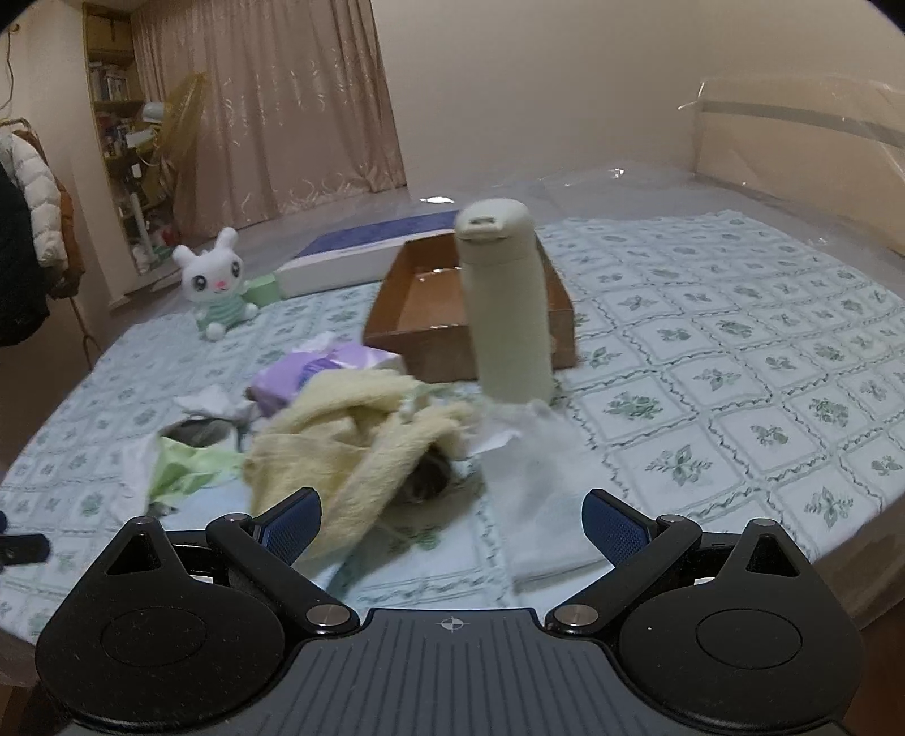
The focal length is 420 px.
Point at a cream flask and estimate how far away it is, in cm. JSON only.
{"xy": [509, 306], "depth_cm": 31.6}
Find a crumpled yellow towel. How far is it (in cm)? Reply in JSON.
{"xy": [362, 431], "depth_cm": 28.9}
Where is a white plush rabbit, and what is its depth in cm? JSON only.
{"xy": [218, 283], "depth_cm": 64.6}
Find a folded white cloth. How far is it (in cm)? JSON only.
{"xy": [543, 499], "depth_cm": 25.4}
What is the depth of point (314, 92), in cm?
172.6
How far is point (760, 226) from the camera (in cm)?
75.9
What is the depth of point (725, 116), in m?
1.110
